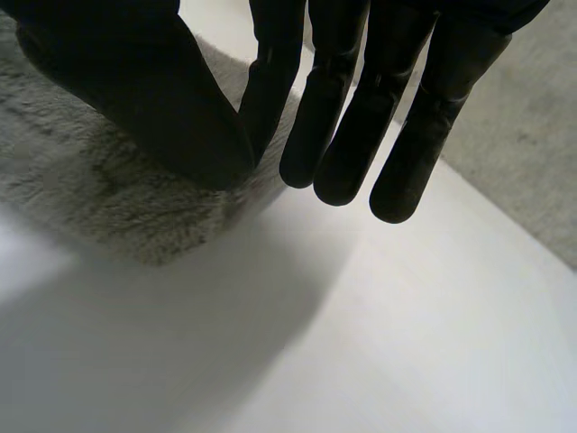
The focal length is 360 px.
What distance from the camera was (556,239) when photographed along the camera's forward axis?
590mm

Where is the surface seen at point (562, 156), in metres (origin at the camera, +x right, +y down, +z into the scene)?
(0.435, -0.090, 0.552)

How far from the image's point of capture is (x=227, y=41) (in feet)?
1.75

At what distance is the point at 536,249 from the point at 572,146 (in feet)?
0.55

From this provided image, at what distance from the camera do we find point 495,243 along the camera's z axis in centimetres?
50.6

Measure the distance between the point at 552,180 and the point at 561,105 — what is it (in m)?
0.12

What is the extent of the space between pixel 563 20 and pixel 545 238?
335 millimetres

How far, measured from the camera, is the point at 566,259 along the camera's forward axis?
0.59 m

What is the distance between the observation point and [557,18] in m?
0.50

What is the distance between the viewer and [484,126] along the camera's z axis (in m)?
0.59

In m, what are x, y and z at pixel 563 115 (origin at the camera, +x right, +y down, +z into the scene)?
(0.424, -0.150, 0.535)

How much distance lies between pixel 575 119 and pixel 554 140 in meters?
0.04

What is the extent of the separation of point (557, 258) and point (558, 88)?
10.74 inches

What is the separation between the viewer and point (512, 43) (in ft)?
1.76

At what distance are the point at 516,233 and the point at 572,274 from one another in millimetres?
104

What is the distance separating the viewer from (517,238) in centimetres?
55.9

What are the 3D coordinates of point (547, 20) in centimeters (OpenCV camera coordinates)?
(38.0, -28.0, 51.0)

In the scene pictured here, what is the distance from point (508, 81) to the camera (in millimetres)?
553
